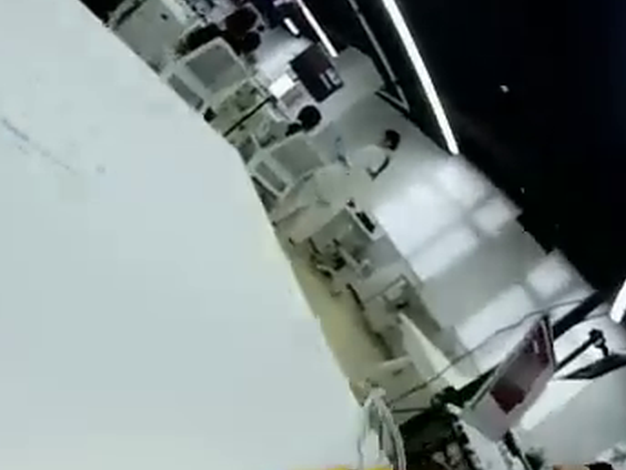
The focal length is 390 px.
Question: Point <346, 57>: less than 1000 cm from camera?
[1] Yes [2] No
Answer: 1

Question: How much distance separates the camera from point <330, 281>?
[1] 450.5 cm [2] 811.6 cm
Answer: 1

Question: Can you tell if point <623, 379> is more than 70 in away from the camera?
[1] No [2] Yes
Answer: 2

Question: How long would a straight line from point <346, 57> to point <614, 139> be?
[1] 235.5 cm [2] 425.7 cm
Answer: 2

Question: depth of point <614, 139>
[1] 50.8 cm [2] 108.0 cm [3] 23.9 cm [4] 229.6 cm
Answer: 4

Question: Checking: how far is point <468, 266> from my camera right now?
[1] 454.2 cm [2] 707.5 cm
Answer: 1

